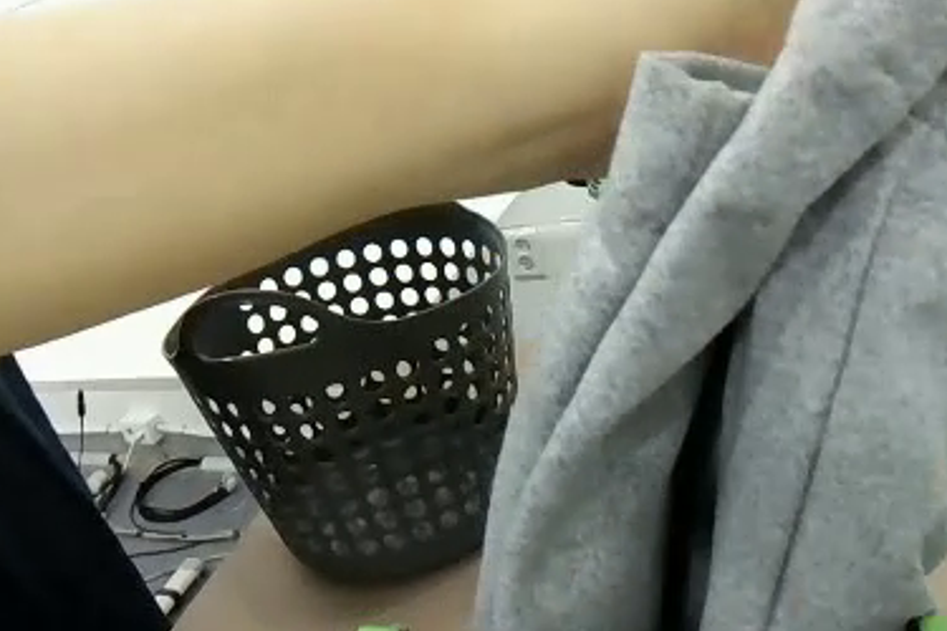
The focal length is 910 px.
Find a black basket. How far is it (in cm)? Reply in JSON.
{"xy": [352, 372], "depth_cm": 52.7}
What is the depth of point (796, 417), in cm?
11.2
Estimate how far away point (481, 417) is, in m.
0.60
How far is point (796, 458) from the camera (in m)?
0.11
